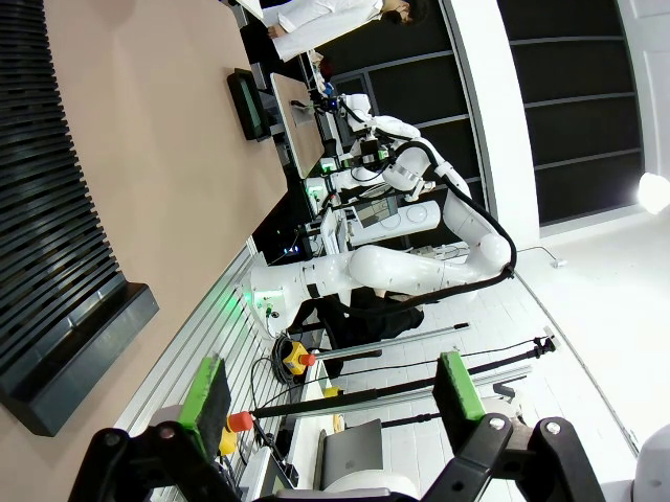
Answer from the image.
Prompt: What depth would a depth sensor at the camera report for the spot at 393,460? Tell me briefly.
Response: The camera is 2.58 m from the spot at 393,460.

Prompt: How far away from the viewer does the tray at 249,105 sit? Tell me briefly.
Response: Depth: 0.87 m.

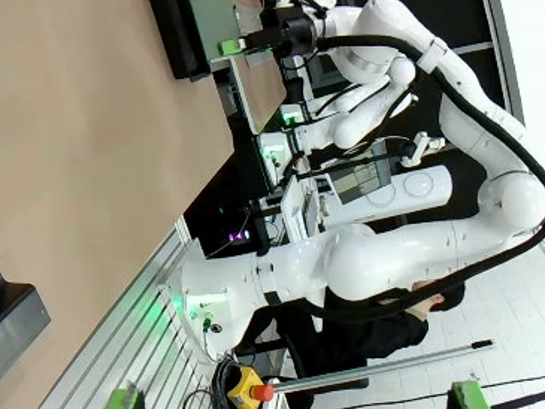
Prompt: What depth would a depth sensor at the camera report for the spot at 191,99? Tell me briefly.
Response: The camera is 0.94 m from the spot at 191,99.

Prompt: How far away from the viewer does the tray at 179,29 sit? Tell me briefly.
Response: Depth: 0.87 m.

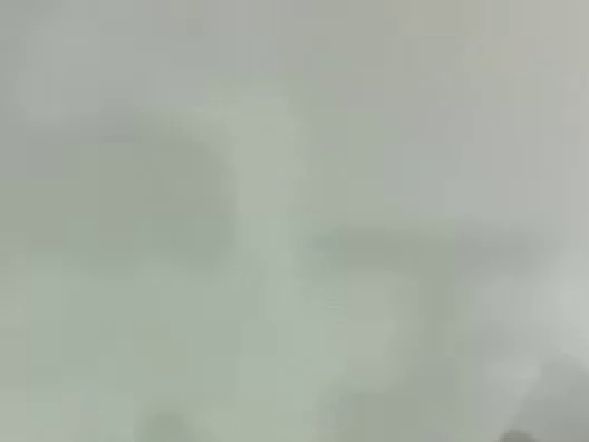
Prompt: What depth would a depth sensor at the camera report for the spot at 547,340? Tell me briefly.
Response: The camera is 0.29 m from the spot at 547,340.

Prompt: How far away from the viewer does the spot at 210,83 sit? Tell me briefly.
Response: Depth: 0.27 m.

